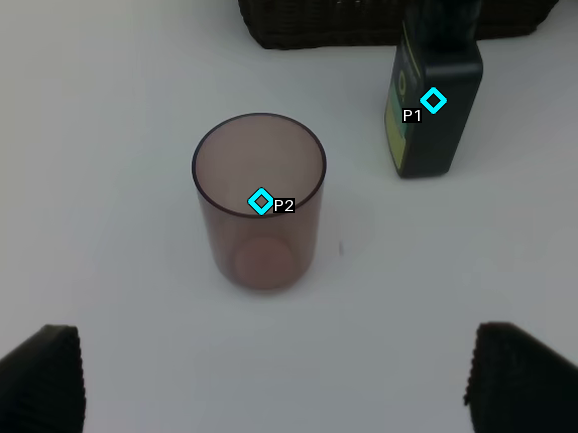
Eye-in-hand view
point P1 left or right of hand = right
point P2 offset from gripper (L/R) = left by 0.2 centimetres
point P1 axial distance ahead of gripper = 24.4 centimetres
